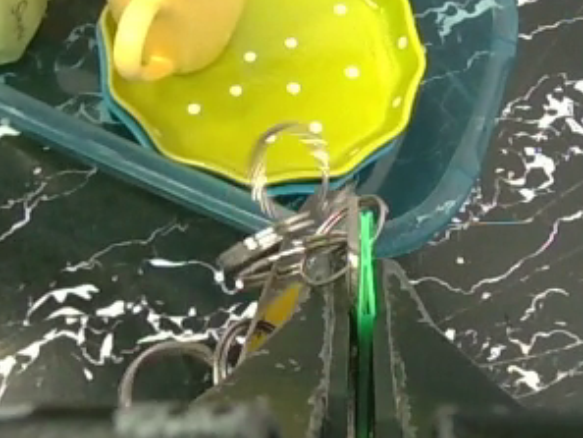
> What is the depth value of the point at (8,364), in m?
It's 0.411 m away.
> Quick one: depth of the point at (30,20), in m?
0.438 m or so.
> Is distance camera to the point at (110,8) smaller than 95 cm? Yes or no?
Yes.
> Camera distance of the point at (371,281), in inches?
That's 4.5 in.
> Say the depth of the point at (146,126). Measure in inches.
About 17.2 in.
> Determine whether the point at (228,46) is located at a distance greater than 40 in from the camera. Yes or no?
No.
